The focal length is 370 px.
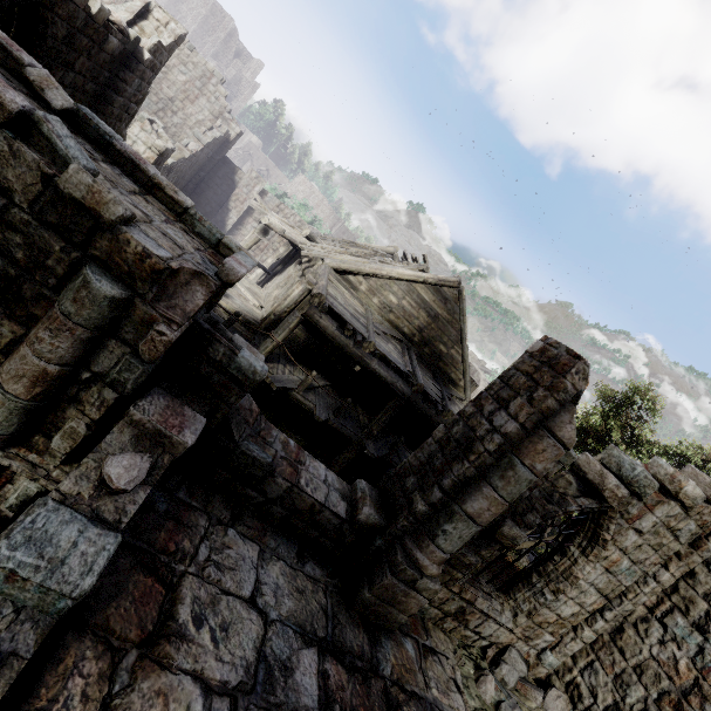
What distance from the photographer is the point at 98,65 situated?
9.49 m

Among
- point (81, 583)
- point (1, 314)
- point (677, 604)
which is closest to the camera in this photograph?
point (81, 583)

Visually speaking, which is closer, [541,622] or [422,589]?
[422,589]

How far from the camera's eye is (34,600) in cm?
291

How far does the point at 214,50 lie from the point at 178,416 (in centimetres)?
9264

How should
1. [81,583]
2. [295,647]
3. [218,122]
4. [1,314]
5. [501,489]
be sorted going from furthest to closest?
[218,122], [501,489], [295,647], [1,314], [81,583]

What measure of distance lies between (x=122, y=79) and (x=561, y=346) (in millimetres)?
13121

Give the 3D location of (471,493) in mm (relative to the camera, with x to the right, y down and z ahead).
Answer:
(1880, 2222, 6065)

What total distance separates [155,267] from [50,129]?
141 centimetres

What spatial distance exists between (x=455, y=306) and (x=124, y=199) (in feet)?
39.5

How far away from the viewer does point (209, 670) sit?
13.1 ft

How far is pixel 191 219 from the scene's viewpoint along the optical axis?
5200 millimetres

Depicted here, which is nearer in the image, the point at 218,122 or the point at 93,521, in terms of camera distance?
the point at 93,521

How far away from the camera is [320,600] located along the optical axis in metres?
5.85

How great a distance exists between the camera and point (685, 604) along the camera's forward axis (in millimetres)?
7310

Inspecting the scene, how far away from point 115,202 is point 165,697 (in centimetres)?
461

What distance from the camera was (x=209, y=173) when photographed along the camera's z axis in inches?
1014

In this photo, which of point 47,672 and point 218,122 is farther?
point 218,122

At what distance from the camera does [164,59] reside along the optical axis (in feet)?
36.5

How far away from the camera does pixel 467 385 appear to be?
15.8m

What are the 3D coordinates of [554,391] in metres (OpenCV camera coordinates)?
(3.06, 0.55, 5.72)

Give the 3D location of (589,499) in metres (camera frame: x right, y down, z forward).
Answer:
(4.45, 2.72, 7.09)

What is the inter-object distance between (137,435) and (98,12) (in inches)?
380
